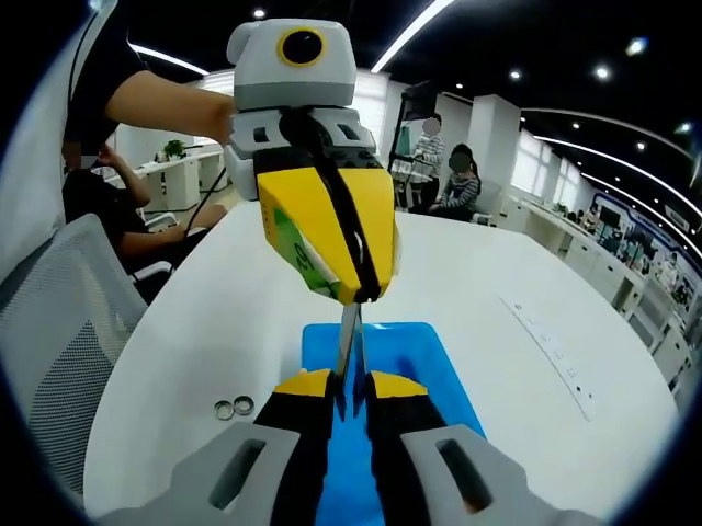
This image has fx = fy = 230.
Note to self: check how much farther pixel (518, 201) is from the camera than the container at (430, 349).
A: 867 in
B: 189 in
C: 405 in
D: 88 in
D
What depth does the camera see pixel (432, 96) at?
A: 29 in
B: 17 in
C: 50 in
C
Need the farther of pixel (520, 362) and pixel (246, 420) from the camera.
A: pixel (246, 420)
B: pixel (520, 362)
B
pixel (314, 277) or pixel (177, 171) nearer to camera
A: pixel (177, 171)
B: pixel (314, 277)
B
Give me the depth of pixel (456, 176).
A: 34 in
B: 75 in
B
